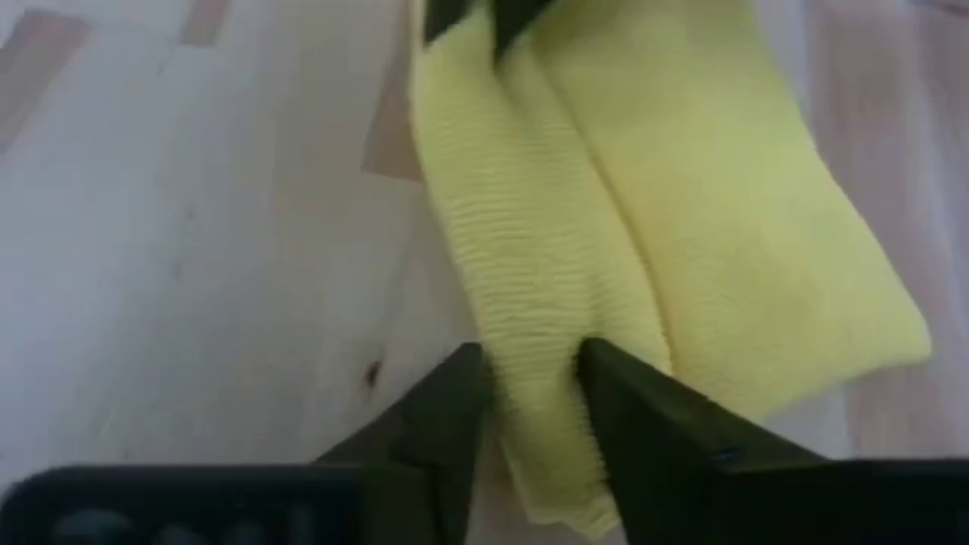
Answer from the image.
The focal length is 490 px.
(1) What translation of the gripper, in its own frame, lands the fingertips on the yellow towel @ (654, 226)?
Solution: 1.1 in to the right, 1.0 in up, 0.5 in forward
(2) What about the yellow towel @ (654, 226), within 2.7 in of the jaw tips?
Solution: Yes
